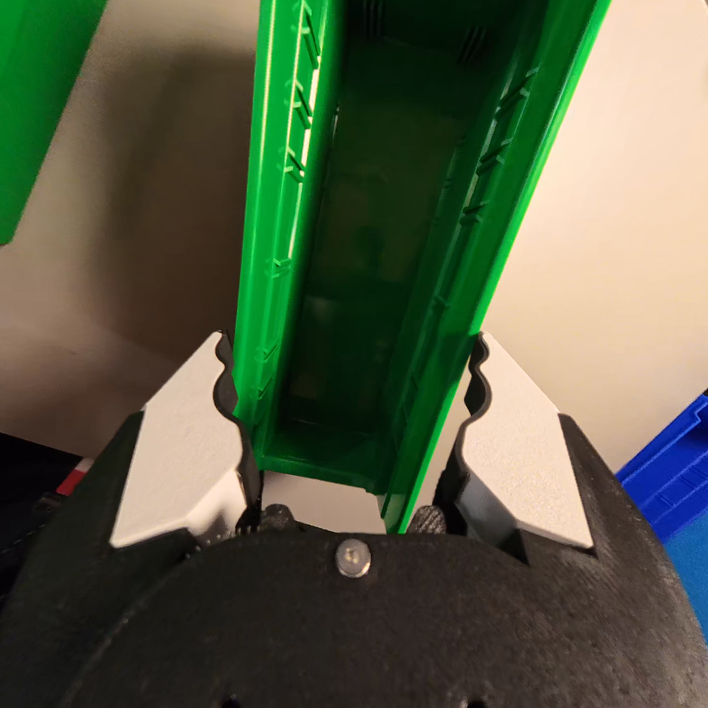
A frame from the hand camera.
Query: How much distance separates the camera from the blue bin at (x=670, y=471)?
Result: 20.4 inches
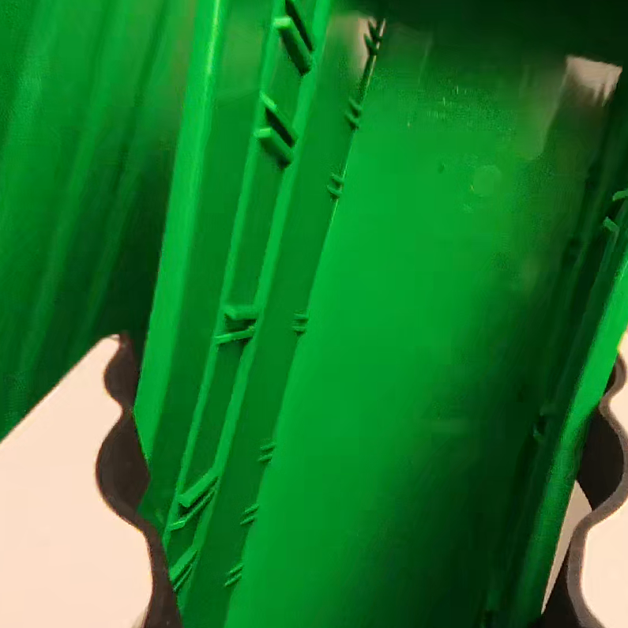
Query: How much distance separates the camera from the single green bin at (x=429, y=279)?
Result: 8.0 inches
